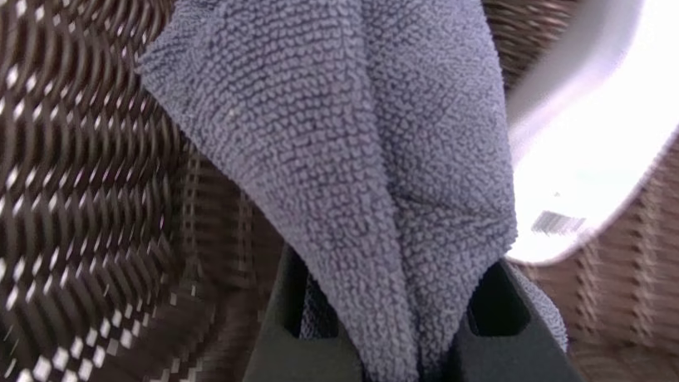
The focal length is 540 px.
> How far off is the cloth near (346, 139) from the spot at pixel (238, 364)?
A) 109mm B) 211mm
A
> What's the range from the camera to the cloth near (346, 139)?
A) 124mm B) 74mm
B
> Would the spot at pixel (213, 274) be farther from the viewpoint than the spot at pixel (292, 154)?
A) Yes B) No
A
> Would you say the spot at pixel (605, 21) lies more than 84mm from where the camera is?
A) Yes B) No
A
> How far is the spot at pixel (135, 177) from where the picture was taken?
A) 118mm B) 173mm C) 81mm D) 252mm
B
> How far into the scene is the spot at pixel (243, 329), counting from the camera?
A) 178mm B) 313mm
A
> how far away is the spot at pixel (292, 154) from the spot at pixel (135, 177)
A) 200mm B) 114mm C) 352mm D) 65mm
B
